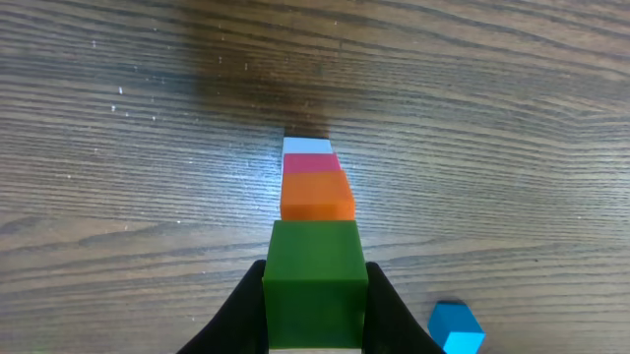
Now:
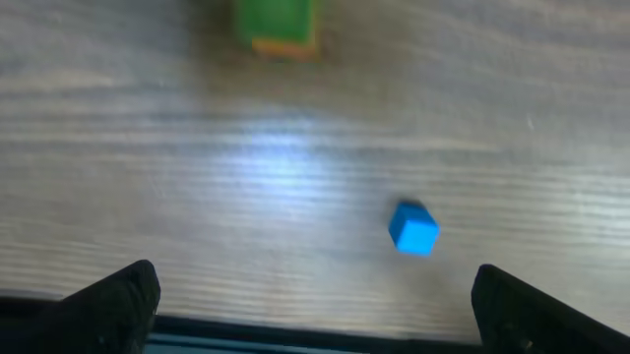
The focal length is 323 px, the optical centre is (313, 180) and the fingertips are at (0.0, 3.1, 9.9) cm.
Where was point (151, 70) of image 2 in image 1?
[166, 211]
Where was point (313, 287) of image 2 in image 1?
out of view
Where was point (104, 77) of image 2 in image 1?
[120, 222]
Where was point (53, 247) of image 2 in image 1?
out of view
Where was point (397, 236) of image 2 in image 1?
[442, 344]
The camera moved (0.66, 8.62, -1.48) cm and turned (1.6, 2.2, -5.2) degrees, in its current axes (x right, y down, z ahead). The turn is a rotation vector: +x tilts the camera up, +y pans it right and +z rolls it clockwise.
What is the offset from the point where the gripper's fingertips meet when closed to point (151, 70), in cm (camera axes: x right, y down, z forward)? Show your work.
Match in image 1: (166, 211)
Lens distortion: small
Without the rotation = (166, 211) rotated by (-1.6, -2.2, 5.2) degrees = (148, 206)
Disparity in y = 206 - 70 = 136 px
Pixels from centre = 206 - 180 = 26 px
Depth = (focal length * move down - pixels from centre * move ahead) / disparity = (323 * 8.62 - 26 * (-1.48)) / 136 = (2784.26 - (-38.48)) / 136 = 2822.74 / 136 = 20.8 cm
Right of the camera = (x - centre x) * depth / focal length = (151 - 313) * 20.8 / 323 = -10.4 cm
Down from the camera = (y - centre y) * depth / focal length = (70 - 180) * 20.8 / 323 = -7.1 cm
From the fingertips = (right, down, depth) - fingertips = (-10.4, -7.1, 20.8) - (0.0, 3.1, 9.9) = (-10.4, -10.2, 10.9) cm
If I closed now, would that point be between the fingertips? no
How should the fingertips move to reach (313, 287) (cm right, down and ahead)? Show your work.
Match in image 1: out of view, so can't triangulate
Depth ~ 28.1 cm
Right of the camera = (x - centre x) * depth / focal length = (313 - 313) * 28.1 / 323 = 0.0 cm
Down from the camera = (y - centre y) * depth / focal length = (287 - 180) * 28.1 / 323 = 9.3 cm
From the fingertips = (right, down, depth) - fingertips = (0.0, 9.3, 28.1) - (0.0, 3.1, 9.9) = (0.0, 6.2, 18.2) cm
If I closed now, would that point be between the fingertips? no
